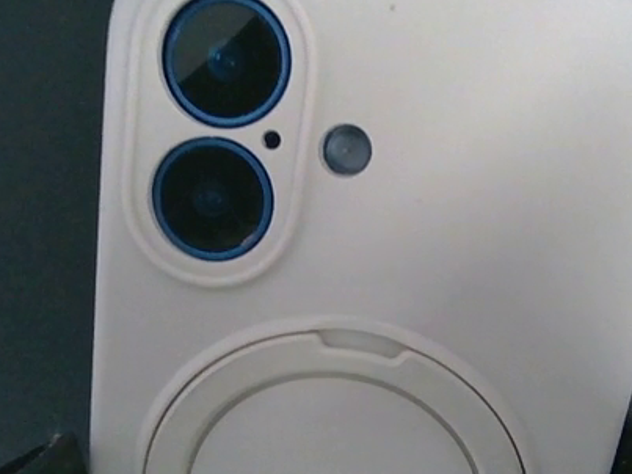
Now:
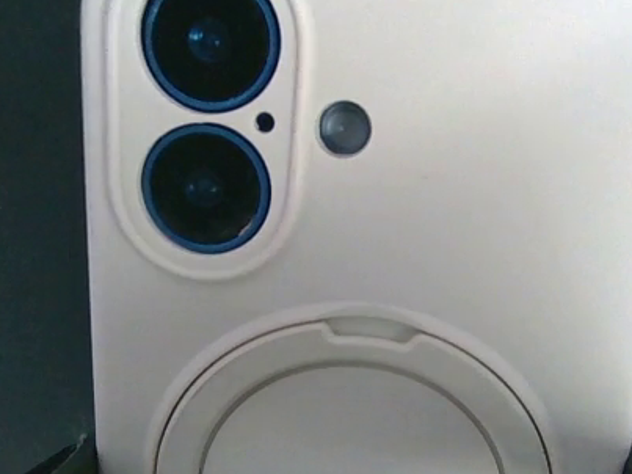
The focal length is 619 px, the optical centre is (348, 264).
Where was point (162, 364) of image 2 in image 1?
moved
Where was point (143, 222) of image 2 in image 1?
moved
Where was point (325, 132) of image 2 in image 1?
moved
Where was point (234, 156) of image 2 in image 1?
moved
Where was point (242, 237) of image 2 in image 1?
moved
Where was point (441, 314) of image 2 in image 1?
moved
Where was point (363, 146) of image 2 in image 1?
moved
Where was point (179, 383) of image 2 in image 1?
moved
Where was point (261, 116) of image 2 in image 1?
moved
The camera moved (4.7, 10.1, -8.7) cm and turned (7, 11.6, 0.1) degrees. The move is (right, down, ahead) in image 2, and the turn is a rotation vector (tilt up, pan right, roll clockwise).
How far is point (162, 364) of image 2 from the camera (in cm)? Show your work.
Match in image 1: it moved, so can't triangulate
Depth by eye: about 7.8 cm
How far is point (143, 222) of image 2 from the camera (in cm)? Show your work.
Match in image 1: it moved, so can't triangulate
Depth by eye: about 7.3 cm
